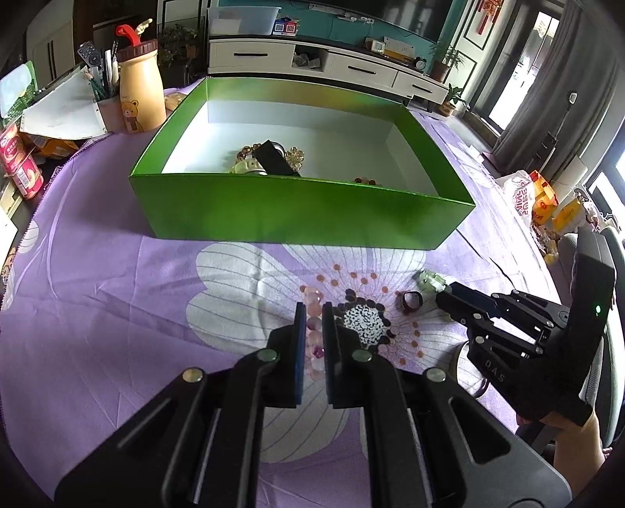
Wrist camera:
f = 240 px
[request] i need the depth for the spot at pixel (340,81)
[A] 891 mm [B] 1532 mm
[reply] [B] 1532 mm
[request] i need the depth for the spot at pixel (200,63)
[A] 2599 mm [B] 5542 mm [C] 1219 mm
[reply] [C] 1219 mm
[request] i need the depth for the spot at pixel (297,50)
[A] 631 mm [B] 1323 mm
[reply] [B] 1323 mm
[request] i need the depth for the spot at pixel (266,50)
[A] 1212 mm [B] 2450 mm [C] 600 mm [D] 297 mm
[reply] [A] 1212 mm
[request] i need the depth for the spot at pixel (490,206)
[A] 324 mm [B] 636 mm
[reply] [A] 324 mm
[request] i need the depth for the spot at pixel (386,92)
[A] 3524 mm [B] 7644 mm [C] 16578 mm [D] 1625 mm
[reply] [D] 1625 mm
